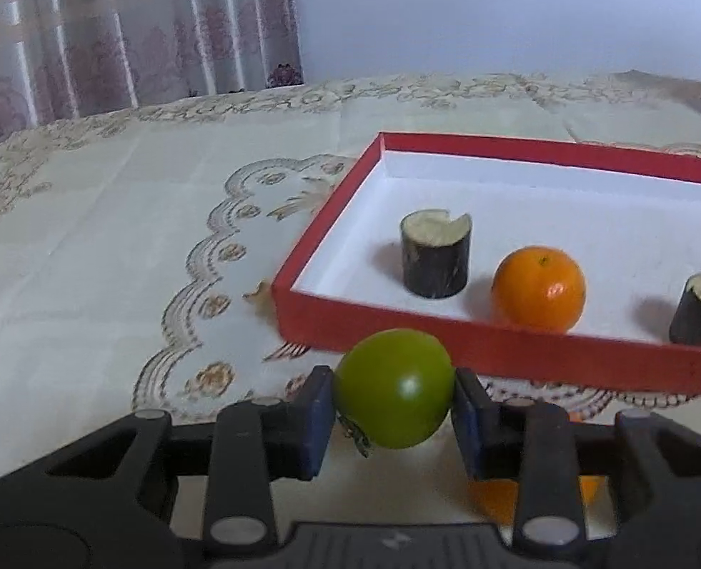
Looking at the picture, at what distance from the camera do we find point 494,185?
0.355m

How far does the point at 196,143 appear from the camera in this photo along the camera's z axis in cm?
47.8

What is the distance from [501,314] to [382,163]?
0.178m

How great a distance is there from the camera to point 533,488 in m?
0.071

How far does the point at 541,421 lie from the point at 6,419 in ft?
0.803

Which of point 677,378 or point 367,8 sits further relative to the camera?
point 367,8

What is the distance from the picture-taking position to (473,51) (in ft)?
3.526

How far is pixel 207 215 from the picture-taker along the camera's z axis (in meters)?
0.364

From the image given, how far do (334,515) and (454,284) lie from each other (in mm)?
130

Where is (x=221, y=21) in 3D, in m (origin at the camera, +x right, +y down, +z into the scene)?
(-0.299, -0.577, 1.063)

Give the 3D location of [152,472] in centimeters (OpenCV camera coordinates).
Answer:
(-3.3, 3.1, 8.0)

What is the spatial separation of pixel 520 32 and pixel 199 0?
0.696 m

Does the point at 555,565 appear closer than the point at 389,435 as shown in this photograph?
Yes

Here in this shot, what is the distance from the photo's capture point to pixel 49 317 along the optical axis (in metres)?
0.282

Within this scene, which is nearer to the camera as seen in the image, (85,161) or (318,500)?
(318,500)

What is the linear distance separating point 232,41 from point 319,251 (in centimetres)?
101.1

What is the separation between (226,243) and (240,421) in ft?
0.804

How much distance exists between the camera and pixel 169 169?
17.12 inches

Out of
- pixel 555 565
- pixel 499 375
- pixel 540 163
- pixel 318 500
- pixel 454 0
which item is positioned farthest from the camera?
pixel 454 0

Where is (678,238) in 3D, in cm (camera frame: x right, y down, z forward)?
(20.3, -2.6, 28.8)

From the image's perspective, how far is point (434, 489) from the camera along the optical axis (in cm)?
18.2

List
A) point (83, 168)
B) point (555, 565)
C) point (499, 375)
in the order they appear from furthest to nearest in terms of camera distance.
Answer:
point (83, 168) → point (499, 375) → point (555, 565)

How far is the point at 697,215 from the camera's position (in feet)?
0.995
